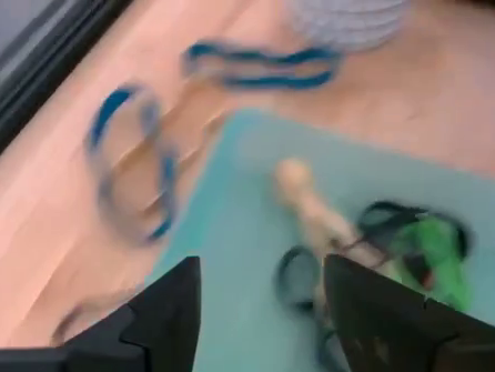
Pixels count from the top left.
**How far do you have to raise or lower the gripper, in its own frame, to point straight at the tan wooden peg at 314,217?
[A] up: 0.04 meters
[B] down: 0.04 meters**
B

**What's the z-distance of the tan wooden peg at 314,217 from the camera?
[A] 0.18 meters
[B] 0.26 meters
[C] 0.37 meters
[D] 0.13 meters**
B

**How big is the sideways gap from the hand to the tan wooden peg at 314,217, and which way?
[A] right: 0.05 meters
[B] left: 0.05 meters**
A

